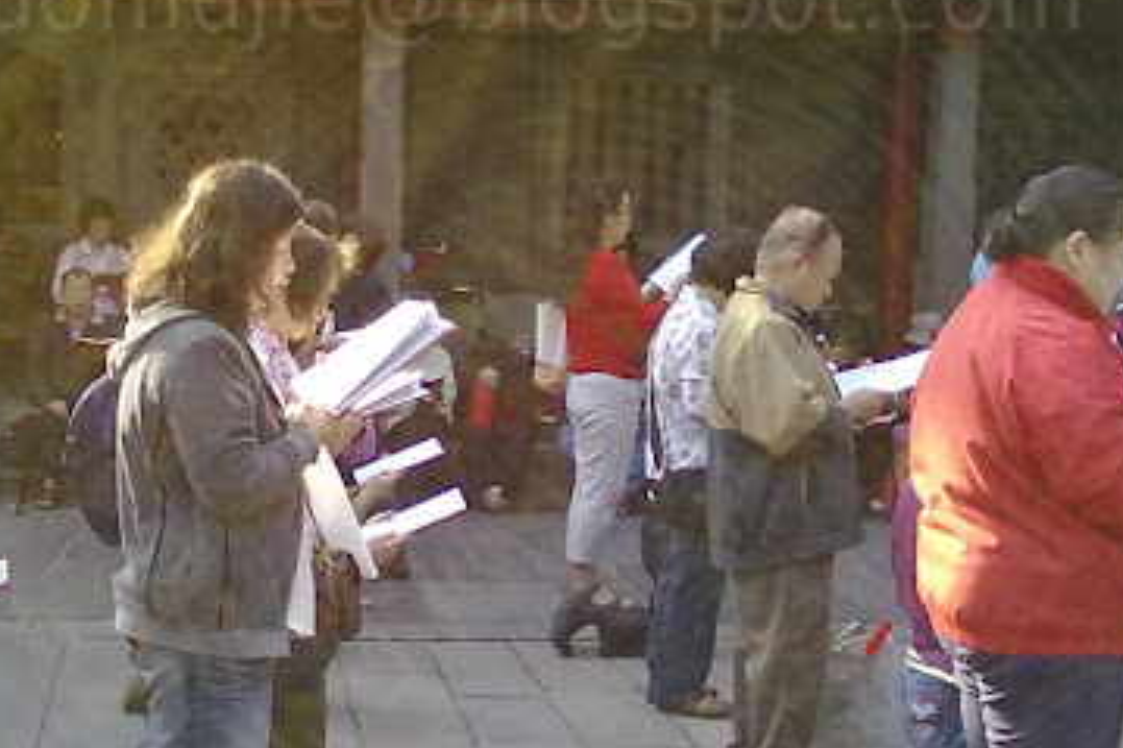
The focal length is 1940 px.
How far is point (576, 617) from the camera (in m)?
7.42
